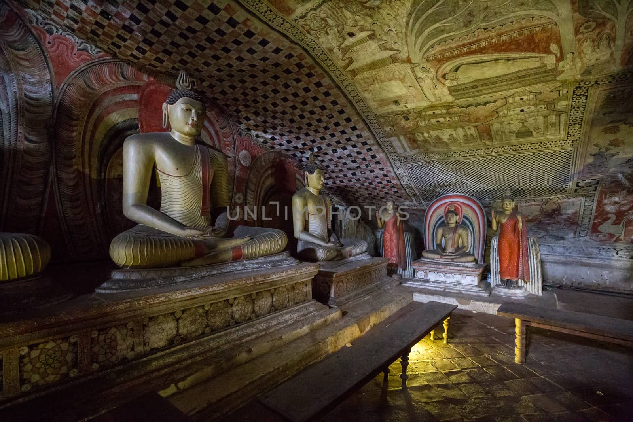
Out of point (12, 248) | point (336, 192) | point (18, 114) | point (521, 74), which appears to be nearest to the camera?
point (12, 248)

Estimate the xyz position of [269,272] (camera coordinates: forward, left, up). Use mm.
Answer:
(2410, 371, -481)

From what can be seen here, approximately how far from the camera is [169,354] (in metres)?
1.79

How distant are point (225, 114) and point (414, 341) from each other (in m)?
3.68

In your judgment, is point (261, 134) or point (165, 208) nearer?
point (165, 208)

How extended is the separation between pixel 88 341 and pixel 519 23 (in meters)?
4.14

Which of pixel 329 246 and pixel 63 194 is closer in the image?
pixel 63 194

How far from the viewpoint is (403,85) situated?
3.74m

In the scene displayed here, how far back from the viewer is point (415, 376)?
8.99ft

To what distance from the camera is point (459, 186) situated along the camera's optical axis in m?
5.37

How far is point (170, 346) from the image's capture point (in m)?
1.84

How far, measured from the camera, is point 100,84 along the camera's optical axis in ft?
9.78

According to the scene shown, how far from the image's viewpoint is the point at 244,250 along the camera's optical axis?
8.46 feet

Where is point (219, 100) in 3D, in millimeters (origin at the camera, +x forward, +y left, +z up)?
(4066, 1285, 1466)

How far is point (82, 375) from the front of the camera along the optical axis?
1516 millimetres

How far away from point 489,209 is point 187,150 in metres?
5.27

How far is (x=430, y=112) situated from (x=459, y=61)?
2.59 feet

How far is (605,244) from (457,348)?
3.67 metres

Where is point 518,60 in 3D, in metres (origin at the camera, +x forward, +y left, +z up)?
(3.22, -2.11, 1.58)

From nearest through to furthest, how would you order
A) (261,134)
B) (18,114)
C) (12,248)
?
1. (12,248)
2. (18,114)
3. (261,134)

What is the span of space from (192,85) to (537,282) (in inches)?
207

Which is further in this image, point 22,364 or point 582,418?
point 582,418

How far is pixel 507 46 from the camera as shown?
3.12 meters
